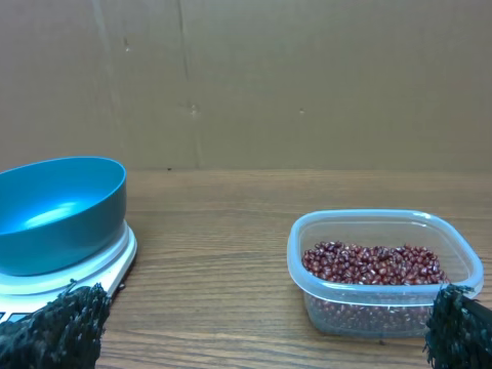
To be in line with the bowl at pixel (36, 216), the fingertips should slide 28.9 cm left.
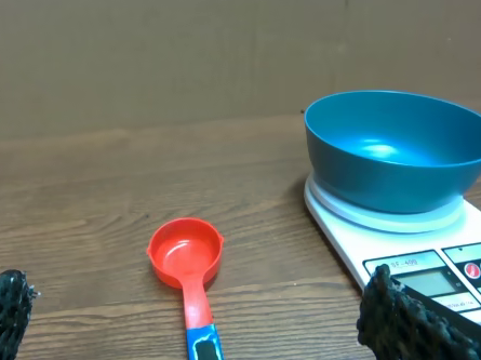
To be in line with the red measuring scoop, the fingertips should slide 1.5 cm left.
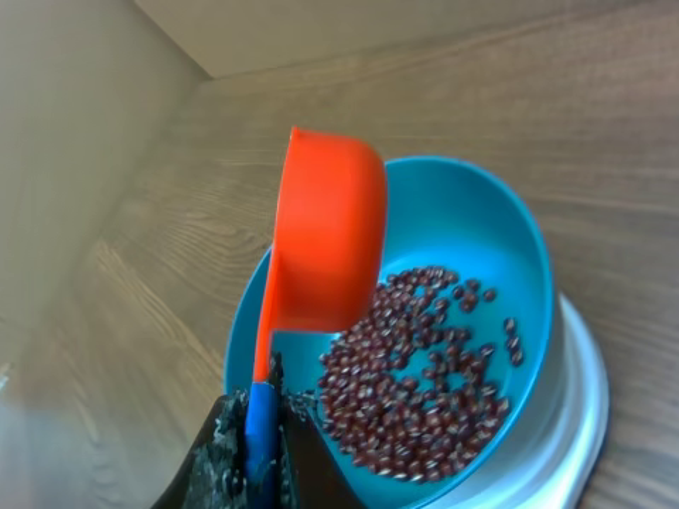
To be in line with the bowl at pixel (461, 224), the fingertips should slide 9.6 cm right.
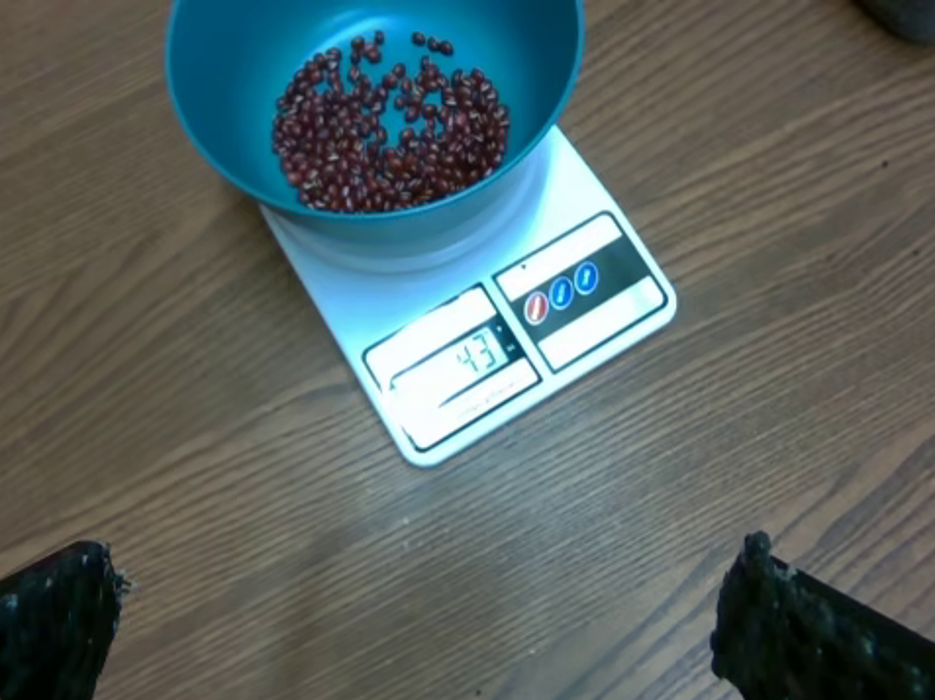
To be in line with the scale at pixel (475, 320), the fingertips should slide 2.3 cm right.
